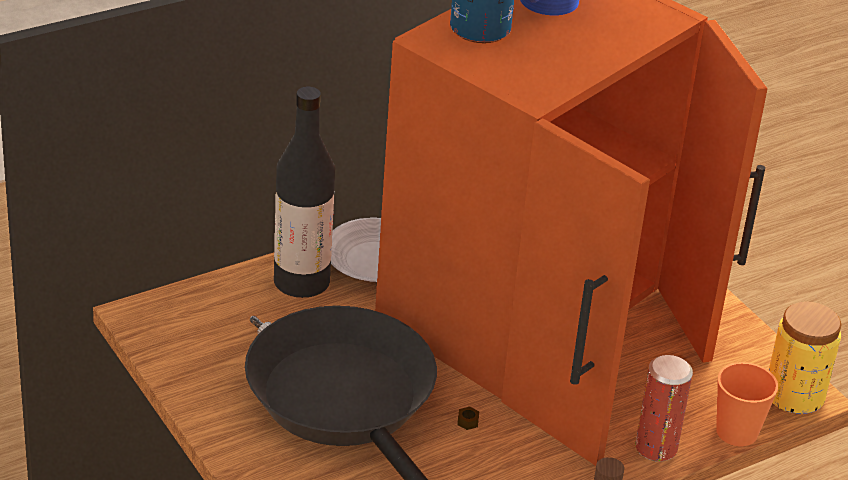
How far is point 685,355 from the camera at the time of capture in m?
2.618

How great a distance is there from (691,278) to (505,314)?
29.7cm

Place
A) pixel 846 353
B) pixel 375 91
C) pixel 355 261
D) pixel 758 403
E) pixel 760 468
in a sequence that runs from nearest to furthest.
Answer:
pixel 758 403, pixel 355 261, pixel 375 91, pixel 760 468, pixel 846 353

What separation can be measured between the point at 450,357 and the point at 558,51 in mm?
435

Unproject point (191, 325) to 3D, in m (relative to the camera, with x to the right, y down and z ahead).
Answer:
(-0.303, 0.112, 2.601)

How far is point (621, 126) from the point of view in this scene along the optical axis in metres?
2.629

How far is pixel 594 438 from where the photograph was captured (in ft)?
7.925

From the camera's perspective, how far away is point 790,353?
248.5 centimetres

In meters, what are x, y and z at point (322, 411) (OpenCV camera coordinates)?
(-0.126, 0.213, 2.480)

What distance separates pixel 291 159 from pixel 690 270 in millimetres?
540

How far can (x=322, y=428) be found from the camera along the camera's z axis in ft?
8.056

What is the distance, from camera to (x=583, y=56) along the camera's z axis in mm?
2378

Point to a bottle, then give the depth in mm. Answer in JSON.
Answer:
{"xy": [304, 205], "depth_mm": 2568}

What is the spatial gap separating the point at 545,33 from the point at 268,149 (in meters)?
0.693

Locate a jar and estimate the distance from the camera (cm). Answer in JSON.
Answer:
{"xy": [805, 356], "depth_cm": 247.6}

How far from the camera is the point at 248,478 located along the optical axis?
2384mm

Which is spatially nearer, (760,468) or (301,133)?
(301,133)

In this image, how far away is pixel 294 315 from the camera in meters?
2.563

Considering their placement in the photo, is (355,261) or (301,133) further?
(355,261)
